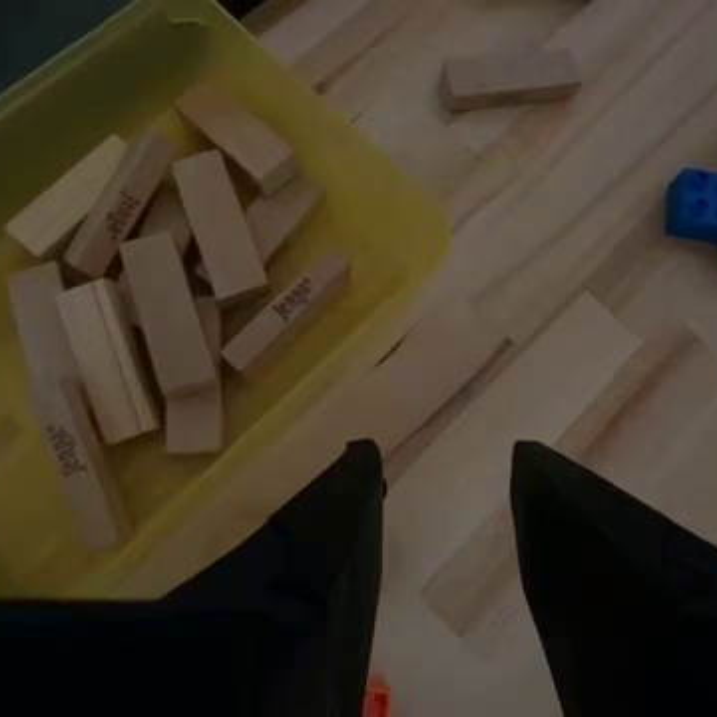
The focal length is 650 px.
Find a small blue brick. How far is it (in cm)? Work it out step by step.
Pixel: (702, 198)
Endpoints: (698, 240), (709, 171)
Size in the image = √((709 − 698)² + (240 − 171)²) = 70 px
Real size ≈ 3.7 cm
Distance from the camera = focal length × real size / size in the image = 650 × 3.7 / 70 = 34.4 cm
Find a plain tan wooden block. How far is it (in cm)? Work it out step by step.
Pixel: (313, 291)
Endpoints: (231, 365), (347, 262)
Size in the image = √((347 − 231)² + (365 − 262)²) = 155 px
Real size ≈ 7.4 cm
Distance from the camera = focal length × real size / size in the image = 650 × 7.4 / 155 = 31.0 cm
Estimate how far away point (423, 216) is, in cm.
28.7
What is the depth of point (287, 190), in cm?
32.8
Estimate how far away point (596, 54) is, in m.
0.389
